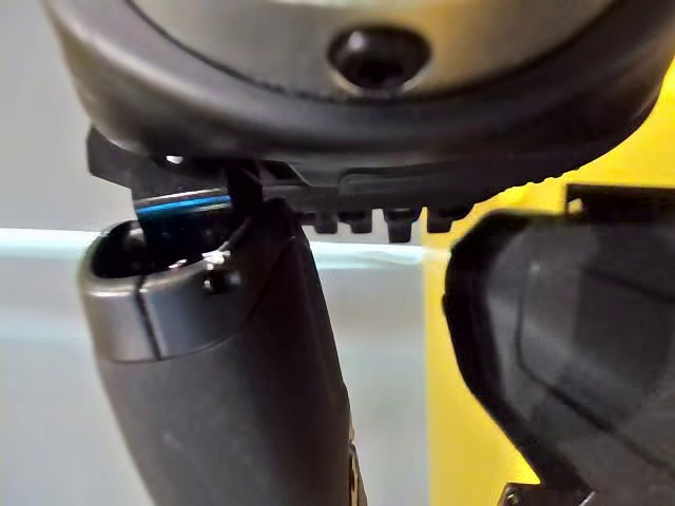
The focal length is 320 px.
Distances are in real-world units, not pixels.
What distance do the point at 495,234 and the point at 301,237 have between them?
0.308 ft

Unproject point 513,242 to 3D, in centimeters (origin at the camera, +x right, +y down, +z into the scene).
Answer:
(6.7, -0.6, 12.5)

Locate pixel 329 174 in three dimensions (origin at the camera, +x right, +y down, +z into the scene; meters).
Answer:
(-0.003, -0.017, 0.064)

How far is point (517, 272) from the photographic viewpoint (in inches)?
4.77

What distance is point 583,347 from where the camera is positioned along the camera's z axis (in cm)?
10.3

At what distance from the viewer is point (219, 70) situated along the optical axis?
0.045m

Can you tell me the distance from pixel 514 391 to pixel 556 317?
0.032 meters

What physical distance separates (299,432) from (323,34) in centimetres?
6.9

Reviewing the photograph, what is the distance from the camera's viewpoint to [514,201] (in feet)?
0.688

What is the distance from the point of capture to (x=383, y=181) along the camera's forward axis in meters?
0.070

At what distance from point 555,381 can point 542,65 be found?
0.338ft

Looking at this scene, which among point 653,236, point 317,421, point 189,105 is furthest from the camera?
point 653,236

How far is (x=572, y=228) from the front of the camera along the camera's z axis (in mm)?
114

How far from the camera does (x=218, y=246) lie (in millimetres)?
62

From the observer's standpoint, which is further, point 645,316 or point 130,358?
point 645,316

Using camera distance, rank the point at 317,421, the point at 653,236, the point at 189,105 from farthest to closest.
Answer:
the point at 653,236
the point at 317,421
the point at 189,105

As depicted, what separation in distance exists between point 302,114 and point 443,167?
0.030 m

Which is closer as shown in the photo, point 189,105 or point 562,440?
point 189,105

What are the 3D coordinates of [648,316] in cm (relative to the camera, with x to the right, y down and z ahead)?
(9.0, 1.8, 9.3)

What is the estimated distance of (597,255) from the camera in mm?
105

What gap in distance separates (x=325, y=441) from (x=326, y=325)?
0.026 meters

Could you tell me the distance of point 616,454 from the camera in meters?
0.094

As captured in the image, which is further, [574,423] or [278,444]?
[574,423]
